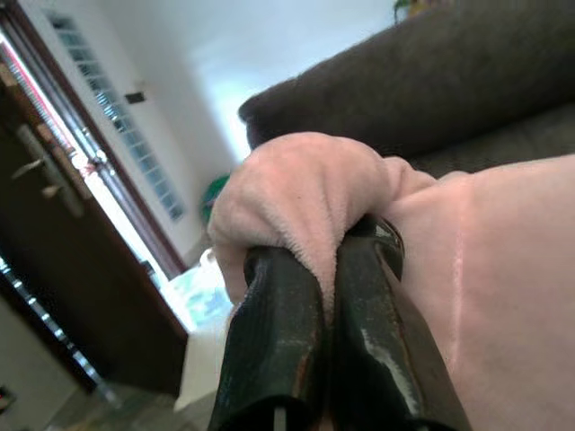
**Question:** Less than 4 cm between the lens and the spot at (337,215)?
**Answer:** no

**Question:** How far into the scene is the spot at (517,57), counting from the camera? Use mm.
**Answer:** 543 mm

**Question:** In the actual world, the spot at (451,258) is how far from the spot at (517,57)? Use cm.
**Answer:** 58.8 cm

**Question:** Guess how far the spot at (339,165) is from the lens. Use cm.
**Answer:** 9.0 cm

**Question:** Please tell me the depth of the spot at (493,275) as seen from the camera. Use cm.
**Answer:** 9.5 cm

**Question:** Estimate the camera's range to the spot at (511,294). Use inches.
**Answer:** 3.6 in

